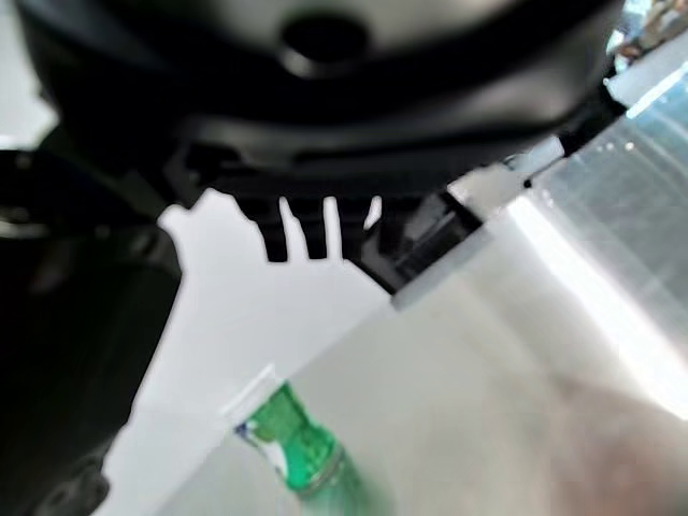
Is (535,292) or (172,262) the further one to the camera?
(535,292)

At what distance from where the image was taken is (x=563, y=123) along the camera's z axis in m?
0.06

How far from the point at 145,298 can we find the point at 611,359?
17.8 cm

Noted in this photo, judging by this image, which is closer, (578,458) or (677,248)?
(578,458)

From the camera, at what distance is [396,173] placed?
64 mm

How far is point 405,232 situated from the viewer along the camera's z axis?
10.7 centimetres

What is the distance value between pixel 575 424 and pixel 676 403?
0.03m

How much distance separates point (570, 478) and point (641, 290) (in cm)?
10.6

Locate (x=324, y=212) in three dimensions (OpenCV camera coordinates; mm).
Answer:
(-6, -19, 106)

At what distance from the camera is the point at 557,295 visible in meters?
0.22

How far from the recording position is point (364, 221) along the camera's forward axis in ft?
0.34

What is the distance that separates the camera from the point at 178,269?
2.85 inches

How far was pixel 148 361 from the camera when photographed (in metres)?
0.07

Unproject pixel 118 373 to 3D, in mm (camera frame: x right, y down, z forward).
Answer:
(-46, 22, 67)

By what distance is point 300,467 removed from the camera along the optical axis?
9.23 inches

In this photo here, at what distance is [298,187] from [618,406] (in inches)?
5.59

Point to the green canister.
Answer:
(296, 452)

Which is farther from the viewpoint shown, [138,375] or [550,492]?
[550,492]
